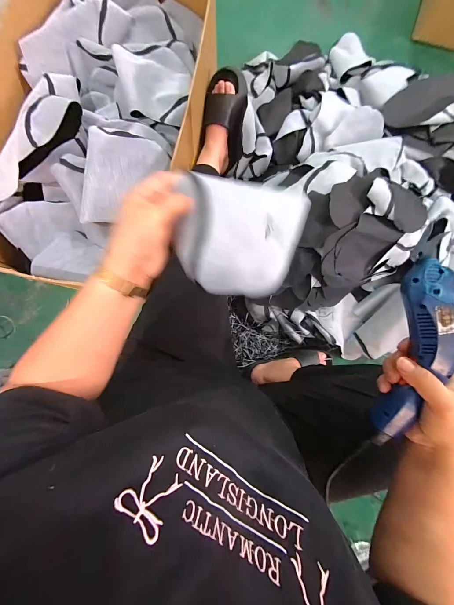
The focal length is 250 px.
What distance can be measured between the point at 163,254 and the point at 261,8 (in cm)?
113.0

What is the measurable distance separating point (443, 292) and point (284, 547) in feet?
0.86

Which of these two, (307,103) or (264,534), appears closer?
(264,534)

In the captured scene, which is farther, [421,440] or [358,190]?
[358,190]

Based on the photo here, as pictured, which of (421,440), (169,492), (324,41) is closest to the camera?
(169,492)

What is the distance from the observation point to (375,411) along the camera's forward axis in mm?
305

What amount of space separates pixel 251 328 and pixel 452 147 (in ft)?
2.60

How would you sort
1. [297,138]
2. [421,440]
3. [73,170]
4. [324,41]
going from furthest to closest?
[324,41]
[297,138]
[73,170]
[421,440]

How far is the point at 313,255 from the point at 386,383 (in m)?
0.38

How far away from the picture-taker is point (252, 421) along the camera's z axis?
0.896 feet

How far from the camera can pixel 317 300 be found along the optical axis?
684 millimetres

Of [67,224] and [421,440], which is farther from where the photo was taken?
[67,224]

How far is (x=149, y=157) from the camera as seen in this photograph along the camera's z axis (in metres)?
0.51

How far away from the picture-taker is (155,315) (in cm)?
51.3

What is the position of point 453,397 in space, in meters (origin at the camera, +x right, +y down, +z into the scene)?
(0.231, 0.097, 0.253)

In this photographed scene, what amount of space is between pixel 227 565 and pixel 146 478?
3.17 inches

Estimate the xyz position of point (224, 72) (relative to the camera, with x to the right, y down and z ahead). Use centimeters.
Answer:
(-0.7, -59.0, 63.8)

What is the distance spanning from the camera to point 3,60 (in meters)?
0.56

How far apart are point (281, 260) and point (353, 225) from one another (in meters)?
0.33

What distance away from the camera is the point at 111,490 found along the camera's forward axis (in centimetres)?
16.2

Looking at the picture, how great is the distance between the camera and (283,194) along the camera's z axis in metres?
0.34

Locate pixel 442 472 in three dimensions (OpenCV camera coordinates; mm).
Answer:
(226, 179, 261)

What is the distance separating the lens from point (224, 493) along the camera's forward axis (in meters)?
0.21
